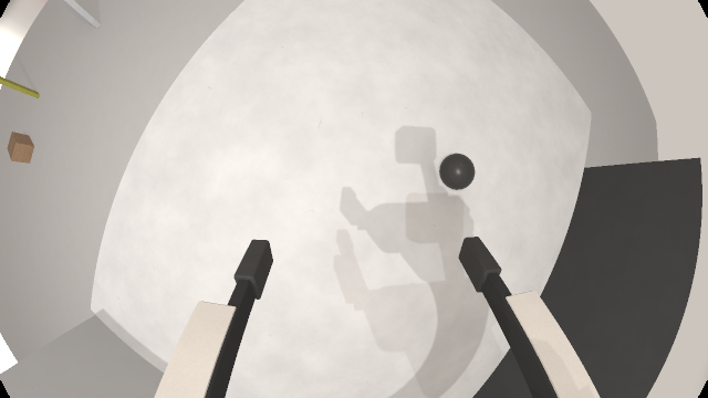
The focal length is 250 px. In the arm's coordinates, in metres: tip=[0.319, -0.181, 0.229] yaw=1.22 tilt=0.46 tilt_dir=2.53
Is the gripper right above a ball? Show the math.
Ball: pixel (457, 171)
Spot straight below the gripper: (336, 219)
Error right in the picture ≈ 0.126 m
Error up in the picture ≈ 0.050 m
Picture right, in the arm's axes = (cos(yaw), sin(yaw)) = (cos(1.22), sin(1.22)) = (0.344, 0.939)
Picture up, in the arm's axes = (-sin(yaw), cos(yaw)) = (-0.939, 0.344)
Move = error right × picture right + error up × picture up = 0.126 × (0.344, 0.939) + 0.050 × (-0.939, 0.344) = (-0.004, 0.136) m
Target = tip + move = (0.319, -0.181) + (-0.004, 0.136) = (0.315, -0.045) m
Distance to move = √((-0.004)² + 0.136²) = 0.136 m
Lined up (within 0.02 m)? 0.136 ≥ 0.02, so no
